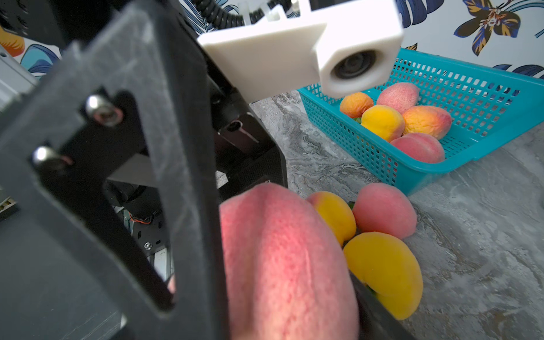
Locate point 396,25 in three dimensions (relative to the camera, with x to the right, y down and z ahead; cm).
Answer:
(4.8, -5.2, 7.6)

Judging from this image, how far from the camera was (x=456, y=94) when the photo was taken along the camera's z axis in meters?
0.389

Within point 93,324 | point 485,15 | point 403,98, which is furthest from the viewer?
point 485,15

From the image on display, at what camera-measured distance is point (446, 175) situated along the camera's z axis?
1.141ft

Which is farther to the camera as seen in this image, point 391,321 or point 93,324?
point 93,324

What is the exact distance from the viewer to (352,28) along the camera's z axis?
0.259 feet

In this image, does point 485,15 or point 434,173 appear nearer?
point 434,173

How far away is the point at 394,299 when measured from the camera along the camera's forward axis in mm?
201

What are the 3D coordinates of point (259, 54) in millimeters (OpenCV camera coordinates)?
(-6, -48, 87)

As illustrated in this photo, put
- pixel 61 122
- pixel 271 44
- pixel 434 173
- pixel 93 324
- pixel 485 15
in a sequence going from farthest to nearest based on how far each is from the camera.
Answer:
pixel 485 15
pixel 93 324
pixel 434 173
pixel 271 44
pixel 61 122

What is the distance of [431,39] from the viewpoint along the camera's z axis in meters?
0.552

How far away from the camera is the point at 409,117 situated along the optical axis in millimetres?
372

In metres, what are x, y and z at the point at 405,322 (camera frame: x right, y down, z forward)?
(0.152, 0.162, 0.234)

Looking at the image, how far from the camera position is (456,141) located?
392mm

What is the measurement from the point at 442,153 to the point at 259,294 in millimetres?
338

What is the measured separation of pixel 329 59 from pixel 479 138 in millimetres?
460

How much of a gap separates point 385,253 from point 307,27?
0.717 ft

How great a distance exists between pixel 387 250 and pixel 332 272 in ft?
0.582

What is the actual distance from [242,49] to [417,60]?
51.2cm

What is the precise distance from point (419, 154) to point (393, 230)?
0.385 ft

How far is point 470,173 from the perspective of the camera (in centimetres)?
34.2

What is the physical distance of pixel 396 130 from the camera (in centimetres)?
35.5
